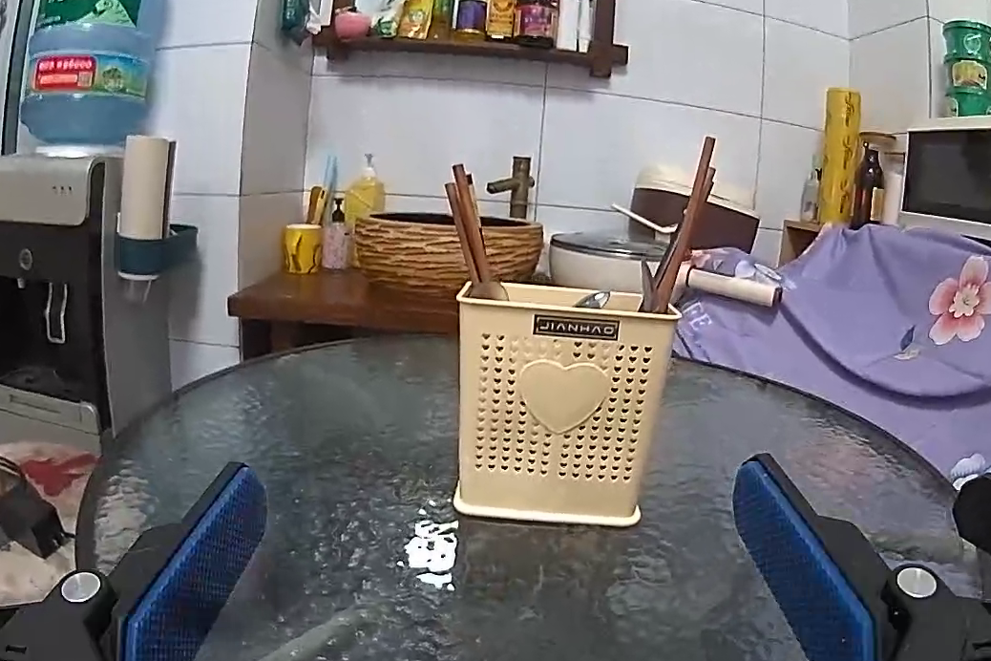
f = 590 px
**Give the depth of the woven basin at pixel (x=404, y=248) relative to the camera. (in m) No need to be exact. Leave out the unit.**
1.05

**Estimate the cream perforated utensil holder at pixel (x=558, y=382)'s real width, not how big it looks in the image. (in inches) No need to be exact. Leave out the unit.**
5

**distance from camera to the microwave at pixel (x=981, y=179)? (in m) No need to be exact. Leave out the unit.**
0.83

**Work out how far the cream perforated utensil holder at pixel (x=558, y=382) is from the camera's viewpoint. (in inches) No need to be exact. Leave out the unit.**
15

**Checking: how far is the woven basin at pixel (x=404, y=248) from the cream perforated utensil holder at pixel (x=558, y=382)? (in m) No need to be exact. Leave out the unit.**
0.73

